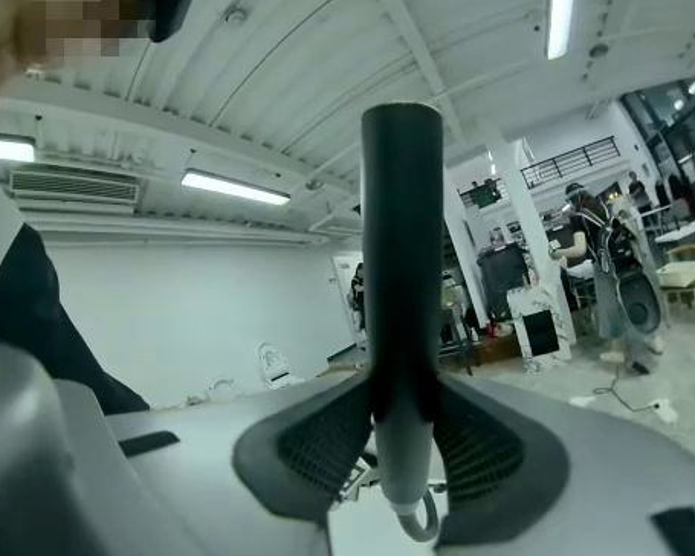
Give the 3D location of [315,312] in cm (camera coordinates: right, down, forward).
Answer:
(-57.8, 61.1, 417.7)

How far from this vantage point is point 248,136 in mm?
1883

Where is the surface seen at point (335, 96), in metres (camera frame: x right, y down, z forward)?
(-0.172, -1.496, 1.639)

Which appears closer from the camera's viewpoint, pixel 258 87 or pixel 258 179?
pixel 258 87

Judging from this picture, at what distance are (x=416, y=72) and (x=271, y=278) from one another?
10.755 ft

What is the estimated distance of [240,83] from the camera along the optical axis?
4.340 feet

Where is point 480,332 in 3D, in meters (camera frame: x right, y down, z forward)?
(1.593, 0.696, 2.472)

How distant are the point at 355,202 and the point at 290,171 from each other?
4.025ft

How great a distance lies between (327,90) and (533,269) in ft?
8.60

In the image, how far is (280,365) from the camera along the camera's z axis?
3.17 metres

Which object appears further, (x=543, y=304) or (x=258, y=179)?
(x=258, y=179)

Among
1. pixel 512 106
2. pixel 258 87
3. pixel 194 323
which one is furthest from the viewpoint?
pixel 194 323

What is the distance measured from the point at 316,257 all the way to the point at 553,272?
12.960 feet

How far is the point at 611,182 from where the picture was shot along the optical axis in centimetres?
399.1

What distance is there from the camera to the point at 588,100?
4.132 feet

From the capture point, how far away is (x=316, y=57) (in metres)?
1.25

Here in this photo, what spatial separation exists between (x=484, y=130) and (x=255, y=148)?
2500 mm

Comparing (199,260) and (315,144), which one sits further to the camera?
(199,260)

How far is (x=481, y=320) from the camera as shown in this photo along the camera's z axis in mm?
2487

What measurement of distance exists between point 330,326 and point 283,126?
3370mm

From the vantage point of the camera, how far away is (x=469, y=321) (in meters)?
2.65

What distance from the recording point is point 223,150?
173.9 centimetres

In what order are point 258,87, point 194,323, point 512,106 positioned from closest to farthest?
point 258,87, point 512,106, point 194,323
